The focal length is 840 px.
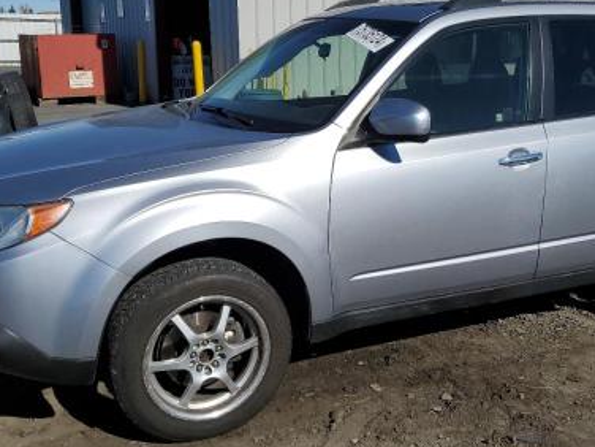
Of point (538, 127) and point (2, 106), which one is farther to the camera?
point (2, 106)

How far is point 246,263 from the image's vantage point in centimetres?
365

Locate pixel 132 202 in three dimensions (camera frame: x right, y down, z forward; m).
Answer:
(-0.63, -0.08, 3.25)

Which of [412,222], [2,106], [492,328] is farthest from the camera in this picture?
[2,106]

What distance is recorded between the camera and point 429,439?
11.5 ft

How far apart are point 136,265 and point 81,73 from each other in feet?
47.9

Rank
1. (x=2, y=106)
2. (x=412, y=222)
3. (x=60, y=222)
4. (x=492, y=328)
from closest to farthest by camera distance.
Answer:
(x=60, y=222)
(x=412, y=222)
(x=492, y=328)
(x=2, y=106)

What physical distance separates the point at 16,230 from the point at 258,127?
119 cm

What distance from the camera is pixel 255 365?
11.7 feet

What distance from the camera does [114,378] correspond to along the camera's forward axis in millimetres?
3322

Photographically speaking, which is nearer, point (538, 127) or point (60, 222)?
point (60, 222)

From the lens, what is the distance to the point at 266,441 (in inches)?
139

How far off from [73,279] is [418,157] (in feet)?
5.16

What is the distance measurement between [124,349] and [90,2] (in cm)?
1812

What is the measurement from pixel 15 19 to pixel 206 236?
36118 mm

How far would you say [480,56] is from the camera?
4.09 m

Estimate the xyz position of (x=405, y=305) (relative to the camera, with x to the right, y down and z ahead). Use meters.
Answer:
(0.51, 0.38, 3.92)

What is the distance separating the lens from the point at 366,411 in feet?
12.4

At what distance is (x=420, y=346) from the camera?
451 cm

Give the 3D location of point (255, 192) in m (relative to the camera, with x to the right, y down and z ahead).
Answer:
(-0.17, -0.13, 3.44)

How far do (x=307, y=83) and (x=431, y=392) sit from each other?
1740mm

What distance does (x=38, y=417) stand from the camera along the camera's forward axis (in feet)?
12.4
